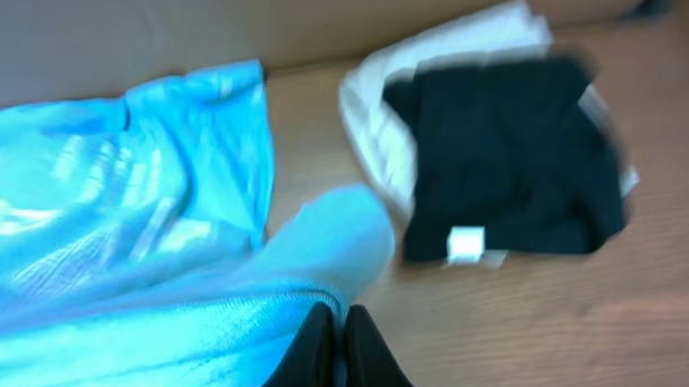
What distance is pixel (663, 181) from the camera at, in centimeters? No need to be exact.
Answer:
About 47 cm
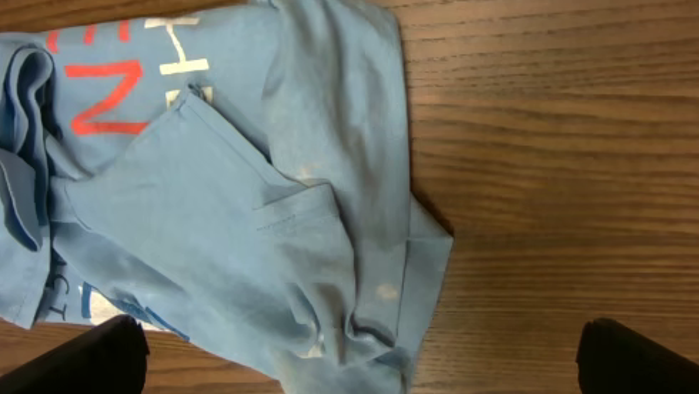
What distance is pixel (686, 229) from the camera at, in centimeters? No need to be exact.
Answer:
About 23 cm
